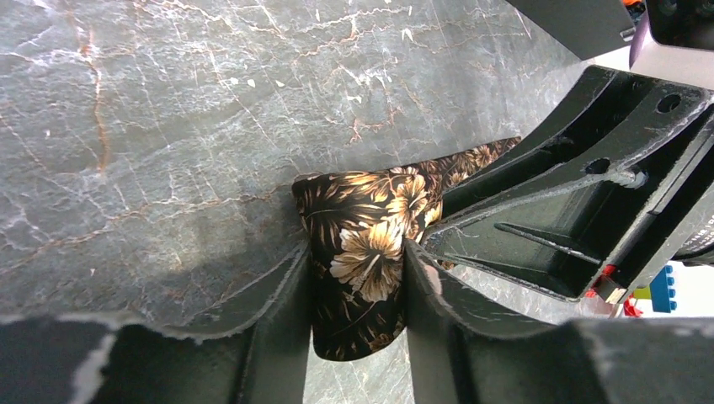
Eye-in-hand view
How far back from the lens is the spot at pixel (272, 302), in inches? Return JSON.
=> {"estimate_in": 3.3}
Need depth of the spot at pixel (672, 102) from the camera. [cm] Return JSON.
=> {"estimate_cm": 14.0}
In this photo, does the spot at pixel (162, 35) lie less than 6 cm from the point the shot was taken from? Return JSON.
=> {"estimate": false}
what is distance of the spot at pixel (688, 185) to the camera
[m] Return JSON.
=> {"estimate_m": 0.151}
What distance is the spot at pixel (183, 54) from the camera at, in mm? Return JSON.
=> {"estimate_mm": 126}
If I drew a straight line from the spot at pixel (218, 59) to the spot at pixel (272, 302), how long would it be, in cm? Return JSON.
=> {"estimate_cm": 9.7}
